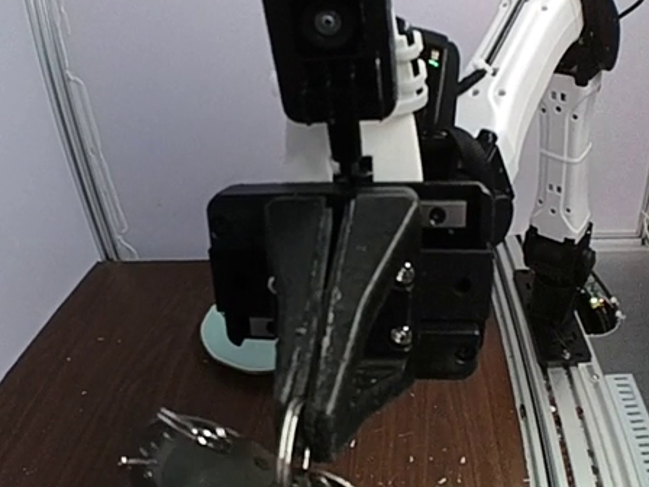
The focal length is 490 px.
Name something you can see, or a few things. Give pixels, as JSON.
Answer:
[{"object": "small wire ring", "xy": [289, 447]}]

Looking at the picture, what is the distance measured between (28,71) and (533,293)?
2.782 feet

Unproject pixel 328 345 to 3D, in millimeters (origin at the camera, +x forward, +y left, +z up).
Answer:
(105, -1, -22)

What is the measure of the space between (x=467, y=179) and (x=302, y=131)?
0.129m

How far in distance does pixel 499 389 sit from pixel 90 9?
82.6cm

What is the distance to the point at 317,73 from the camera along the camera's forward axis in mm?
135

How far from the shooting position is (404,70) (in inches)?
6.06

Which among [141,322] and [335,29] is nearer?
[335,29]

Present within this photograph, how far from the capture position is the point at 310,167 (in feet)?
0.561

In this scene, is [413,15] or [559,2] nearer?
[559,2]

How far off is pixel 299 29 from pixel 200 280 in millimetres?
696

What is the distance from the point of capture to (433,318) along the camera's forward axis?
16.7 centimetres

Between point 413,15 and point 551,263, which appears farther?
point 413,15

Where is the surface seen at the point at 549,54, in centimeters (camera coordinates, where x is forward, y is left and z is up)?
(31.9, -16.9, 14.0)

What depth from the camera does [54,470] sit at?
459 millimetres

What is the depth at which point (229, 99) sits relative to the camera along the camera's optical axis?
74.3 cm

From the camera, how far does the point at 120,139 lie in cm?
80.2

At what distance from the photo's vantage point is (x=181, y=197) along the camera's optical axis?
850 mm
